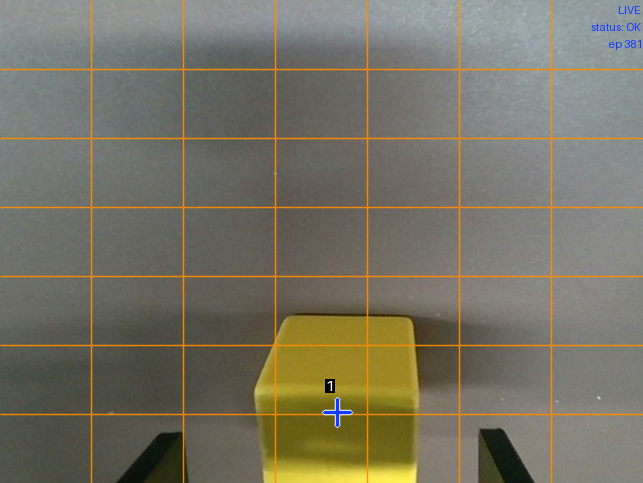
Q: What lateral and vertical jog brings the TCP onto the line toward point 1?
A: right by 0.2 centimetres and up by 1.4 centimetres
